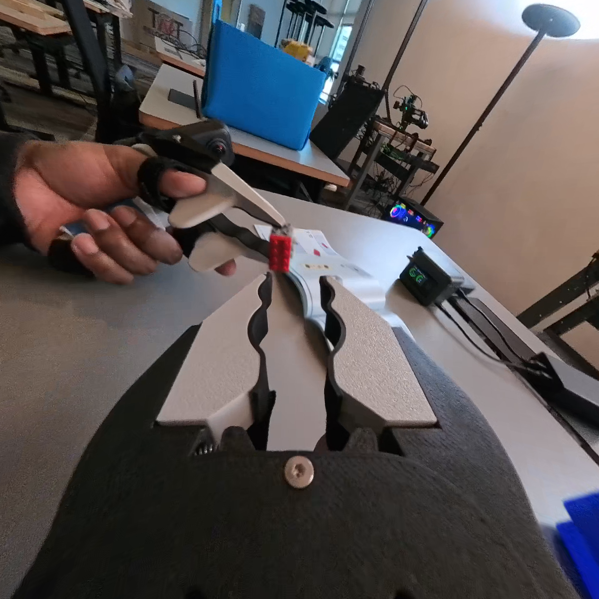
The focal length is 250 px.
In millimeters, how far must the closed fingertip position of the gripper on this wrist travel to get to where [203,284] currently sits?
146

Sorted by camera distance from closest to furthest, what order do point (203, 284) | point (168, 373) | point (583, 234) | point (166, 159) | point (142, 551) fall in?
1. point (142, 551)
2. point (168, 373)
3. point (166, 159)
4. point (203, 284)
5. point (583, 234)

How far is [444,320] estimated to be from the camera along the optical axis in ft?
1.277

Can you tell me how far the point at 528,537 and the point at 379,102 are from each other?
4.633 feet

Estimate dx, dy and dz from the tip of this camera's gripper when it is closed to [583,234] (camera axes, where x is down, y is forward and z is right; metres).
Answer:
(-0.467, 1.715, 2.111)

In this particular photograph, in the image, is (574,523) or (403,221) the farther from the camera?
(403,221)

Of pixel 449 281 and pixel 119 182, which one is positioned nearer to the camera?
pixel 119 182

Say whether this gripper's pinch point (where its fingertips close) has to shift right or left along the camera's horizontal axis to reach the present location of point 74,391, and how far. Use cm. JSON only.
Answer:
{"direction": "left", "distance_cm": 13.9}

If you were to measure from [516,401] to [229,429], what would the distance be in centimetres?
38.9

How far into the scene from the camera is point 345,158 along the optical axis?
3.943m

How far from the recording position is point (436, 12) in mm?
2880

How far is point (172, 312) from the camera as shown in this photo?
22.3 cm

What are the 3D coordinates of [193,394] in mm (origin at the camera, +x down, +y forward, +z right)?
(26, 69, -29)

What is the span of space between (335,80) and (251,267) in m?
5.751

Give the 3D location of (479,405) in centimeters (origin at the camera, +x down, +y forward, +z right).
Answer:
(11.8, 28.0, 20.0)

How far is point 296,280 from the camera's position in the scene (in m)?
0.288

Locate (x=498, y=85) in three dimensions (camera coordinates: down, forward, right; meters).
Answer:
(-2.004, 2.351, 1.861)

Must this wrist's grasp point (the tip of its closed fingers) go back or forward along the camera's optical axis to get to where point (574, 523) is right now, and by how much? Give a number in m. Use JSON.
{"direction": "forward", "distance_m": 0.038}

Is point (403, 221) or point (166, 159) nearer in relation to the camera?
point (166, 159)

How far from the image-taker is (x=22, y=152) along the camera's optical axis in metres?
0.176

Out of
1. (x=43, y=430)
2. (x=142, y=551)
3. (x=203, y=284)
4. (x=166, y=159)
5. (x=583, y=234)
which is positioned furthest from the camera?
(x=583, y=234)

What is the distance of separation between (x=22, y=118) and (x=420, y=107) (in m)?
3.871

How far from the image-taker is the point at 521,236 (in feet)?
7.199

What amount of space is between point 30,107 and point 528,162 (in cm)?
426.7

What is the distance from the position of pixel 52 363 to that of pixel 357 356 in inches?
7.80

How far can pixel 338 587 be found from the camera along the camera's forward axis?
38 millimetres

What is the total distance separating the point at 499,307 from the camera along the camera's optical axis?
1.669 ft
